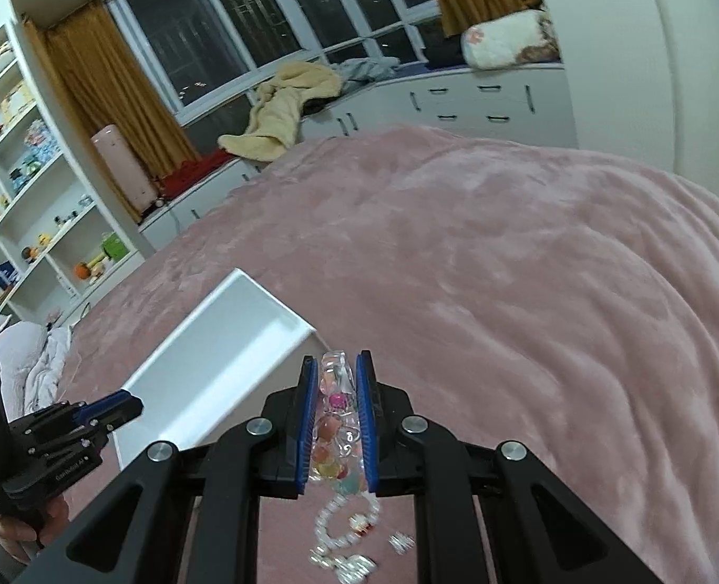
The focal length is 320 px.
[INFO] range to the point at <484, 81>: 126.3 cm
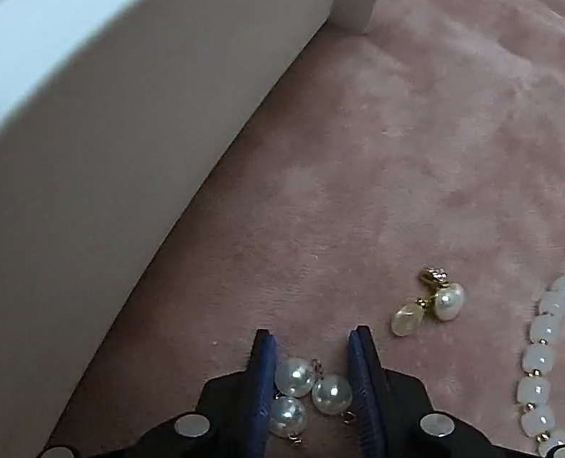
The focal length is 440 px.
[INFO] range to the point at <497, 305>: 12.5 cm
